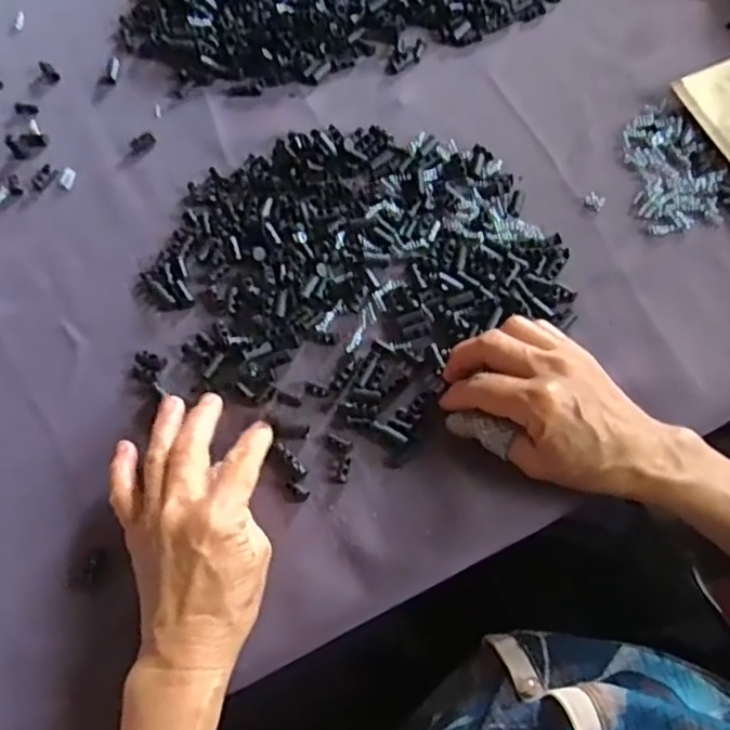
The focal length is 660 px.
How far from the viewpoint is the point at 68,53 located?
577mm

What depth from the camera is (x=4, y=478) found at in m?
0.448

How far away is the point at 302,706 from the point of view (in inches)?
18.73

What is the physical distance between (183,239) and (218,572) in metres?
0.240

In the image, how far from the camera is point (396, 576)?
0.376 metres

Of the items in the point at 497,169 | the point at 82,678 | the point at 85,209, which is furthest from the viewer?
the point at 85,209

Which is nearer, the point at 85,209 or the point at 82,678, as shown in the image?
the point at 82,678

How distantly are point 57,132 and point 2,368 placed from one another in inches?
7.49

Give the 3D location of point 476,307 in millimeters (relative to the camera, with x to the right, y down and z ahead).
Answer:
(75, -37, 421)

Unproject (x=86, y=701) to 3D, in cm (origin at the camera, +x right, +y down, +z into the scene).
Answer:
(-14.9, 18.7, 38.8)

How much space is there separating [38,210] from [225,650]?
34.7cm

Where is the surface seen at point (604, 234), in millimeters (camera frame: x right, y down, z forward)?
(166, -89, 431)

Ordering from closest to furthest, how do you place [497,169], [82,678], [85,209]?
[82,678], [497,169], [85,209]

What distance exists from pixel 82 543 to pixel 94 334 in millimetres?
139

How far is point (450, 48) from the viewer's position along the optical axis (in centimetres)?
51.6

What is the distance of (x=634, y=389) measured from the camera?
39.0 cm

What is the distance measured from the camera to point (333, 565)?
38.2 centimetres

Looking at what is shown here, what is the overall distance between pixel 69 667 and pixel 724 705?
0.359 meters

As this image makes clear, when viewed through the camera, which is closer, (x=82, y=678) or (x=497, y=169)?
(x=82, y=678)

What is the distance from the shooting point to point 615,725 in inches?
11.67

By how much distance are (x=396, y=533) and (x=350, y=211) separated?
22.1 cm

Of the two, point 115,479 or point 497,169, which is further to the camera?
point 497,169

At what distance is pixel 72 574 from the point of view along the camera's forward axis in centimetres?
40.8
